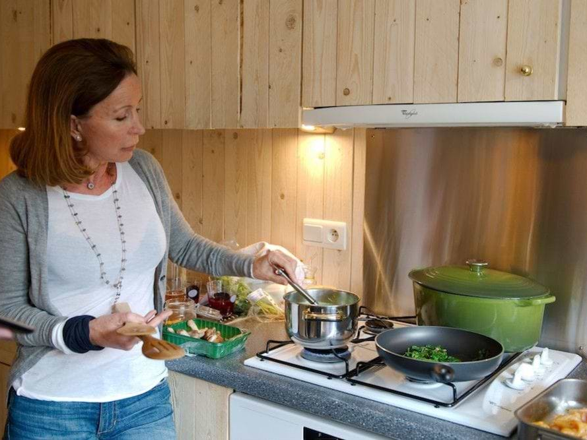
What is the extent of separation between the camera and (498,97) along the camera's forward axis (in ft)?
4.92

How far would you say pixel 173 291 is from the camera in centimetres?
227

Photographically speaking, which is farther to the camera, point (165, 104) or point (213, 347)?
point (165, 104)

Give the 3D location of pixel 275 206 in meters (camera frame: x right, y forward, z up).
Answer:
(-0.06, 2.33, 0.04)

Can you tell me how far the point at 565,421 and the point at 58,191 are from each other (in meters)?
1.14

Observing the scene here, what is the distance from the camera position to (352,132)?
2110 millimetres

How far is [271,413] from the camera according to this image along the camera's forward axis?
5.18ft

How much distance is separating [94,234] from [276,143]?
0.89 m

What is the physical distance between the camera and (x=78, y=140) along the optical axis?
154cm

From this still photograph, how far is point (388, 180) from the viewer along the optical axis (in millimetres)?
2038

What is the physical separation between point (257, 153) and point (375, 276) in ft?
1.97

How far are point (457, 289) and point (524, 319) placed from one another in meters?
0.17

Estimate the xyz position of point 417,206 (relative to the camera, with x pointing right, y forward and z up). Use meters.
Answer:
(0.36, 1.99, 0.04)

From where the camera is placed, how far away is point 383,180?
2047mm

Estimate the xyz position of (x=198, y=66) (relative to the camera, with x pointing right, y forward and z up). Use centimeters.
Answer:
(-28, 200, 45)

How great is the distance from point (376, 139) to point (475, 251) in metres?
0.44

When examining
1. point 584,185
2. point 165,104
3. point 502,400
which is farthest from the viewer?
point 165,104

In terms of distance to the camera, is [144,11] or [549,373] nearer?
[549,373]

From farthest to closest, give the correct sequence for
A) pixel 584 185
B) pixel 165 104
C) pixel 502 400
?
pixel 165 104 → pixel 584 185 → pixel 502 400

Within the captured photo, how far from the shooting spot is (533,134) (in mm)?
1775

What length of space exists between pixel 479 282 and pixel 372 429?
1.60 ft

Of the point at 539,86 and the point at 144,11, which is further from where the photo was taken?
the point at 144,11

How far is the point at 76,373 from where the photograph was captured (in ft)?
4.97
